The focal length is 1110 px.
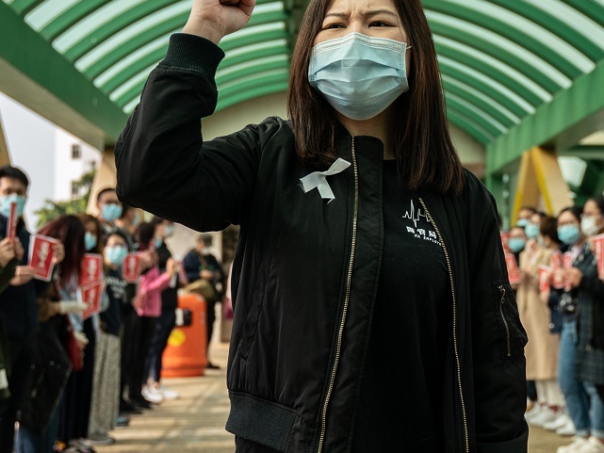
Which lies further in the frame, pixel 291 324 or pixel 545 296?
pixel 545 296

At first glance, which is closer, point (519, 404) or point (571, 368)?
point (519, 404)

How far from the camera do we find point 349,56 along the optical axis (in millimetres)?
2354

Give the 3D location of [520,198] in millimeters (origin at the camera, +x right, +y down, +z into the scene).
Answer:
(3707, -480, 18653)

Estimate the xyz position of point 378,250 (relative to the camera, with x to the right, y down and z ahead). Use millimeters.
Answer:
(155, 47, 2239)

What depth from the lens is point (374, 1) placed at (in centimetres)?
242

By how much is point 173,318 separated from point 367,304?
1440cm

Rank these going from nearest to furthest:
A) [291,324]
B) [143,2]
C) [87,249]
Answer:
[291,324] < [87,249] < [143,2]

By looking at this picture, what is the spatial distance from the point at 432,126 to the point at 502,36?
13.3 meters

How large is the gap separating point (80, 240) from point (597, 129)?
8851mm

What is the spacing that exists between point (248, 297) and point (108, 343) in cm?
877

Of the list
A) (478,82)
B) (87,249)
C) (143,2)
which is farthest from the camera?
(478,82)

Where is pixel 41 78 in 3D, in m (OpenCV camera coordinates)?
(-2.91, -1.66, 12.54)

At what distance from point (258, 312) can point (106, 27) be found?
1228 centimetres

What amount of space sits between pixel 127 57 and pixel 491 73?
5.87 m

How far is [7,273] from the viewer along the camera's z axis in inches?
286

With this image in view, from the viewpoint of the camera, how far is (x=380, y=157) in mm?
2416

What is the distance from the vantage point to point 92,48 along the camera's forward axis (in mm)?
14137

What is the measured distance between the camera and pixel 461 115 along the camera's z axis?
22061 millimetres

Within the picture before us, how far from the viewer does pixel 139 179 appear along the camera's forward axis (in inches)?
82.6

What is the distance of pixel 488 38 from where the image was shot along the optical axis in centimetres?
1623

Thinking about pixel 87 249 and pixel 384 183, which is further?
pixel 87 249

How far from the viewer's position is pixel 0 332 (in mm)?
7284
